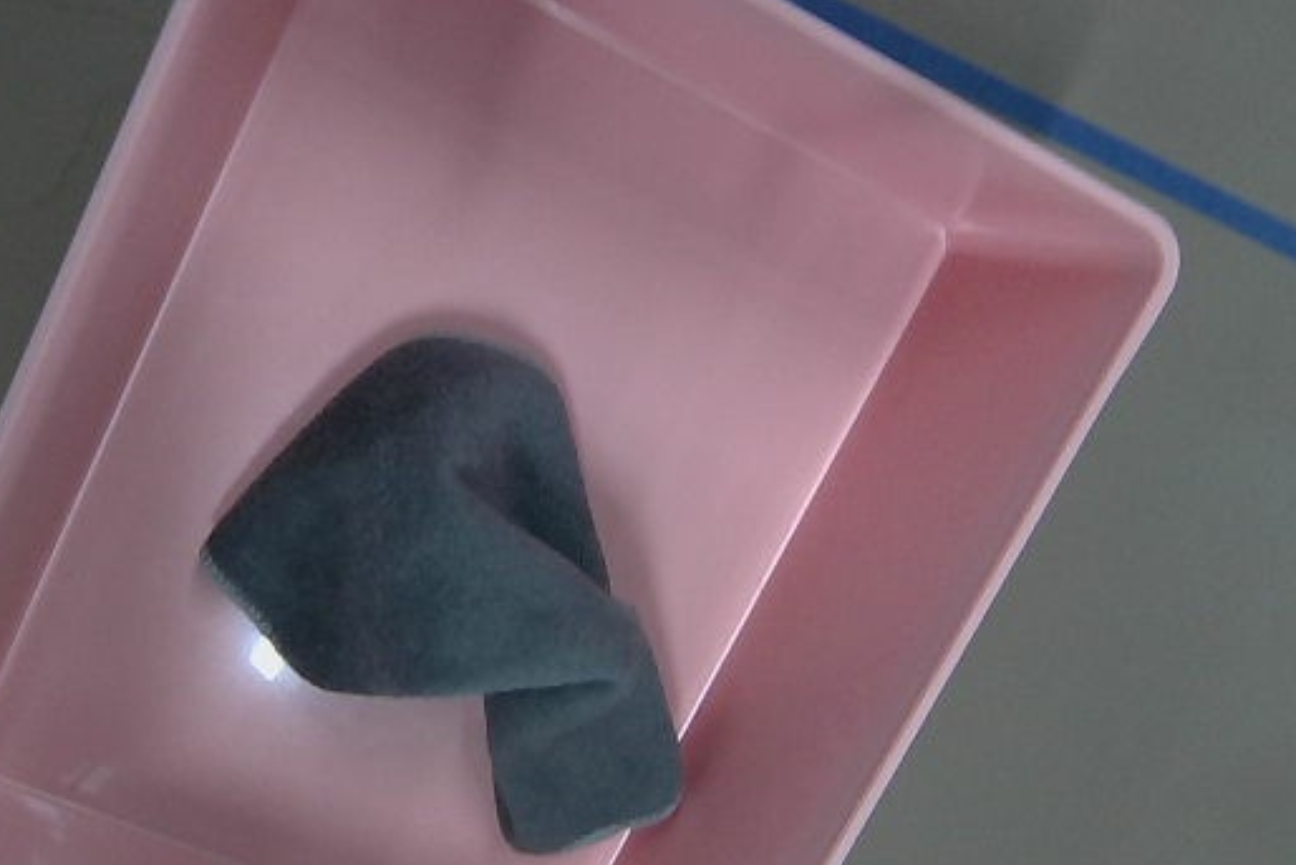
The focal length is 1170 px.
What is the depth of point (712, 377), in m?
0.395
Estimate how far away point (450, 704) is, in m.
0.409
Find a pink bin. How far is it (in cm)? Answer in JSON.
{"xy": [452, 99], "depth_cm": 36.5}
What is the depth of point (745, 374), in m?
0.396
